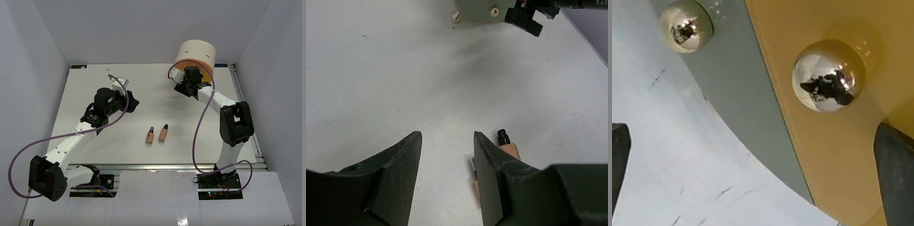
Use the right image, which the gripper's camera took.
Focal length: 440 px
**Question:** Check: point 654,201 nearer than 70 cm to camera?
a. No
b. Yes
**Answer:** b

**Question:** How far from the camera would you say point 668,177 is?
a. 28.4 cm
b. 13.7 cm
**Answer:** a

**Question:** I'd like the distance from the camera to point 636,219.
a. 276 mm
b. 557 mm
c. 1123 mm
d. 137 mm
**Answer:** a

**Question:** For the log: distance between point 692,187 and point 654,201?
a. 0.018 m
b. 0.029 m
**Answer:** b

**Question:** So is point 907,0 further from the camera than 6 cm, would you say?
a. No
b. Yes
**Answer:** b

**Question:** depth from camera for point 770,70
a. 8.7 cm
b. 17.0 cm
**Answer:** b

